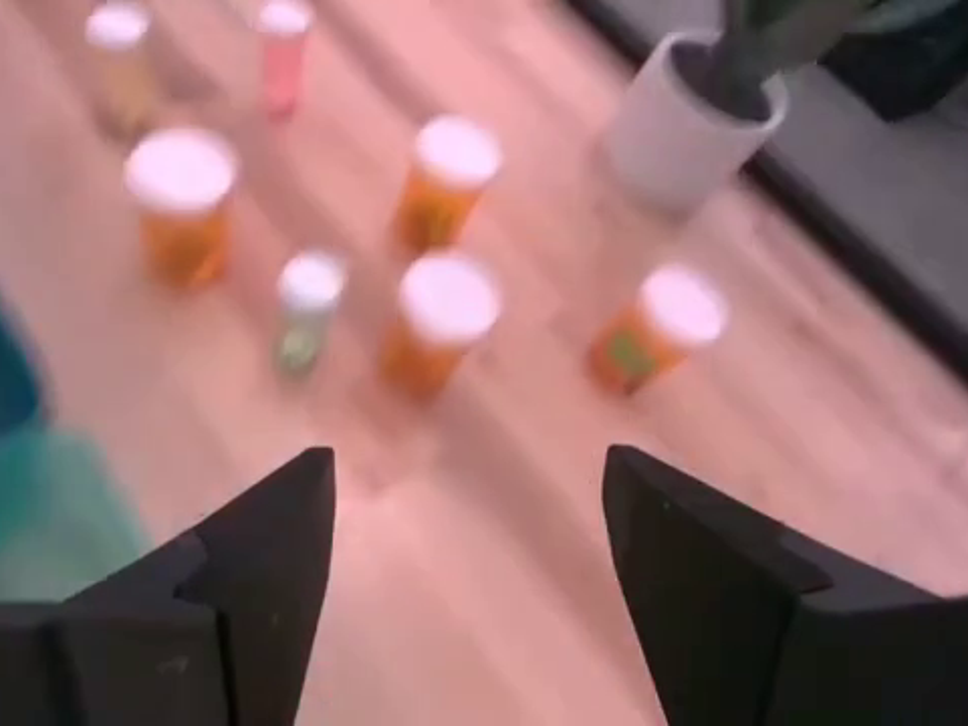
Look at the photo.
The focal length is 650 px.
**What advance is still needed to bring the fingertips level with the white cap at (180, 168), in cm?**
20.0 centimeters or so.

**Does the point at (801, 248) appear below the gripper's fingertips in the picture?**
No.

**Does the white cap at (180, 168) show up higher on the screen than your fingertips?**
Yes.

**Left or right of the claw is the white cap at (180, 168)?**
It's left for the white cap at (180, 168).

